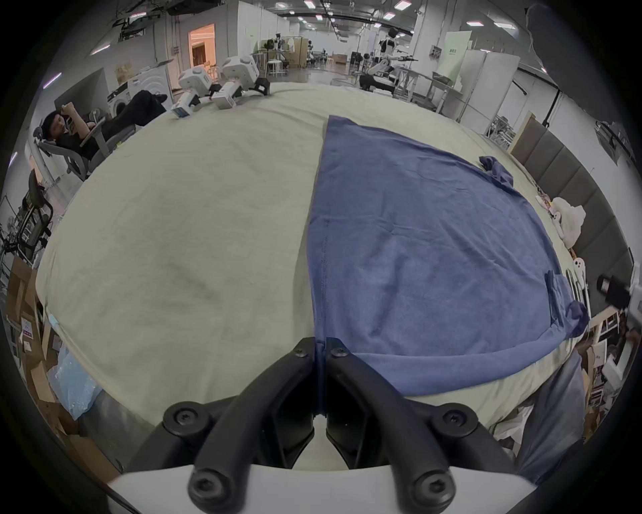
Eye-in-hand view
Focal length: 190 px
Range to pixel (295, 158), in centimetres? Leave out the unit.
26.5

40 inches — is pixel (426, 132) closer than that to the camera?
yes

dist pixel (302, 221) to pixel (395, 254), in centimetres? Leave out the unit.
10.4

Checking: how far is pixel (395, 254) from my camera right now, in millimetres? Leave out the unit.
192

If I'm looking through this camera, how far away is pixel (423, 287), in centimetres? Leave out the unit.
17.8

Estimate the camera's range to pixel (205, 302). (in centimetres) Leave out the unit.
14.3

